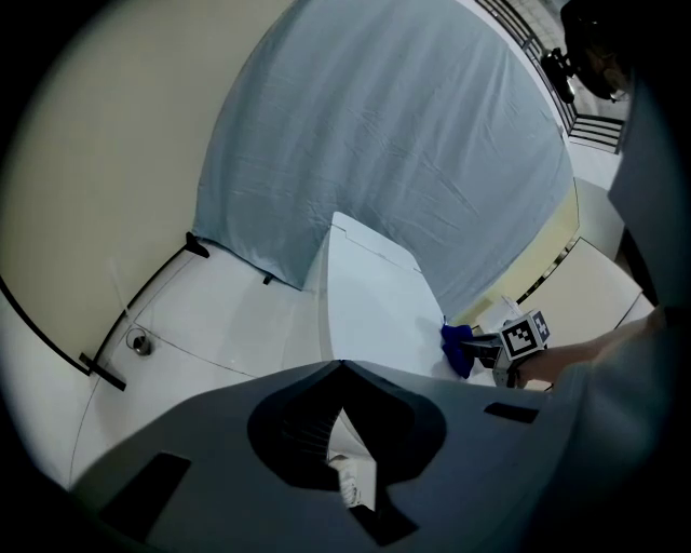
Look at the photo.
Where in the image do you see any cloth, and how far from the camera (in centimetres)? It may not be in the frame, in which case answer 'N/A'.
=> column 457, row 349, 33.1 cm
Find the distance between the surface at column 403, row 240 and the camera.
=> 74.0 cm
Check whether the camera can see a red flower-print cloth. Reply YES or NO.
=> NO
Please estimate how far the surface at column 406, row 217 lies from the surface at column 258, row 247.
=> 72.9 cm
